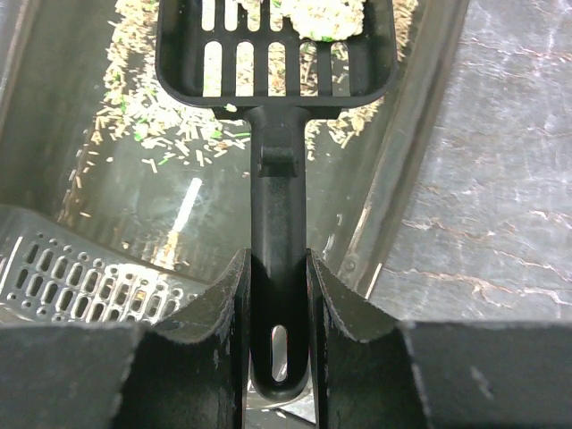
> Is the camera more than 6 centimeters away from the black slotted scoop at <278, 161>? Answer yes or no.
yes
> What's the camera's distance to the litter box at <54, 134>? Reply in plain English.
The litter box at <54, 134> sits about 27.8 centimeters away.
> I'm wondering how far the black slotted scoop at <278, 161> is from the point at <279, 358>. Reply in plain English.
The distance is about 7.3 centimeters.
> From where this photo was taken, how far away is the point at <120, 96>? Reply in plain English.
I'd estimate 27.7 centimeters.
